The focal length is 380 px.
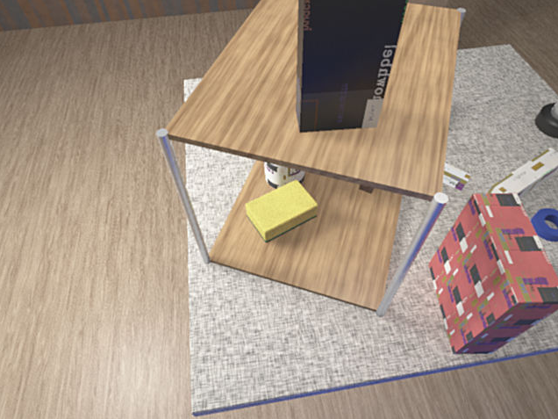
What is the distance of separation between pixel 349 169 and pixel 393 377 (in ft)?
1.13

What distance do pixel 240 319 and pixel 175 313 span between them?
0.94m

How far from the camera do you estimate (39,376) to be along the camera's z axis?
132.6 centimetres

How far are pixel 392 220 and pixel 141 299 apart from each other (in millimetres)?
1132

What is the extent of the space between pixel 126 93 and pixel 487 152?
206.0 centimetres

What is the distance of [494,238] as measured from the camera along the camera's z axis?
1.513 feet

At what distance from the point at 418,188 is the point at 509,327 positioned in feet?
0.81

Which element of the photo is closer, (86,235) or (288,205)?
(288,205)

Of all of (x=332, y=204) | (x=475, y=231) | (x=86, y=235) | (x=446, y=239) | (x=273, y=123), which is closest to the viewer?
(x=273, y=123)

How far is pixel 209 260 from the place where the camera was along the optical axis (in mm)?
664

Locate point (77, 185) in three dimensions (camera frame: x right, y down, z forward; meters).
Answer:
(-0.976, -0.115, 1.842)

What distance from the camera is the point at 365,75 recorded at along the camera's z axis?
0.37 m

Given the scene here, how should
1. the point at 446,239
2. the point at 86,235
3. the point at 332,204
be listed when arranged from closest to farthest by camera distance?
1. the point at 446,239
2. the point at 332,204
3. the point at 86,235

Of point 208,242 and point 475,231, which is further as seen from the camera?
point 208,242

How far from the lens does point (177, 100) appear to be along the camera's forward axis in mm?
2215

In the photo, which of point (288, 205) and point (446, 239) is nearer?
point (446, 239)

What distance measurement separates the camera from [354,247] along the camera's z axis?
0.68 metres

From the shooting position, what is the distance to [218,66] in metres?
0.51

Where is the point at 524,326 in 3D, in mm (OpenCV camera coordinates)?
(306, 146, 474)

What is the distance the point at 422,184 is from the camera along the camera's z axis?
0.38 meters

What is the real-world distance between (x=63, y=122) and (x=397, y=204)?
204.6cm

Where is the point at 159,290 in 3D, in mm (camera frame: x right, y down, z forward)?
(-476, 321, 1511)

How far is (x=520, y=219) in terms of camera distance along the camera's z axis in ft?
1.57
